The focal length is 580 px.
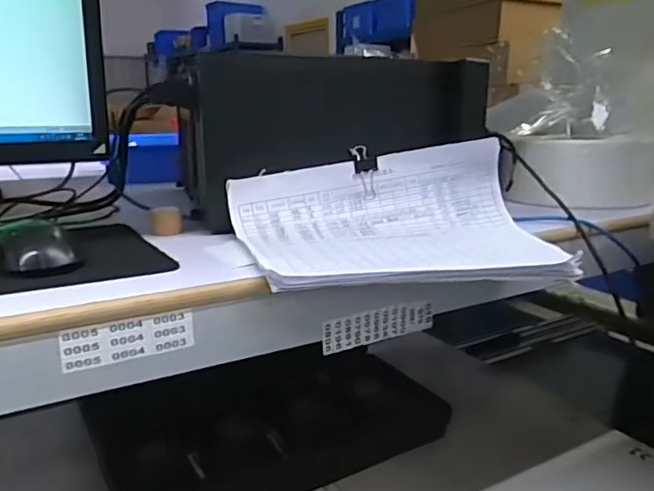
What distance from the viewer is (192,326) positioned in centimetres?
43.3

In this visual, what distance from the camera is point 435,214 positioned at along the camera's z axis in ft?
1.961

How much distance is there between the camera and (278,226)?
1.907 ft

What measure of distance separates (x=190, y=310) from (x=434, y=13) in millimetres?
1065

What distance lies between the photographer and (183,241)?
576 mm

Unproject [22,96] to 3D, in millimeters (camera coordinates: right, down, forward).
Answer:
(-340, -167, 650)

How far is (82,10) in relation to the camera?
0.643 m

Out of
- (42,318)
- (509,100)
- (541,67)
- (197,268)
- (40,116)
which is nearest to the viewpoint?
(42,318)

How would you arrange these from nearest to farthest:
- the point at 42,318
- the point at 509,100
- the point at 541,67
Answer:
1. the point at 42,318
2. the point at 541,67
3. the point at 509,100

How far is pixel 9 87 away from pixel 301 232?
37.0 cm

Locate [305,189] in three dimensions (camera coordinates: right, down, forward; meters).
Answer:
(-0.022, -0.058, 0.597)

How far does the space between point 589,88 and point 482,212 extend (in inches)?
8.51

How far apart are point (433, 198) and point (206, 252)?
0.239 metres

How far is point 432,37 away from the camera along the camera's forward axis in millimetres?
1288

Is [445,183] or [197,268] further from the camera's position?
[445,183]

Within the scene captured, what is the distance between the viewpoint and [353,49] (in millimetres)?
2751

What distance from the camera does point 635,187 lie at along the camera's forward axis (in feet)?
2.197

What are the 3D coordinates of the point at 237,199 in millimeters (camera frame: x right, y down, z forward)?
(-90, -46, 584)

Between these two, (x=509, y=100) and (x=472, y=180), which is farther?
(x=509, y=100)

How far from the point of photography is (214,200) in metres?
0.590

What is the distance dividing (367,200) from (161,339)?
0.884 feet

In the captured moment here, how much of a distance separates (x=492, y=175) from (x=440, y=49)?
763 millimetres

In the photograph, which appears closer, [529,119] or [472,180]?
[472,180]
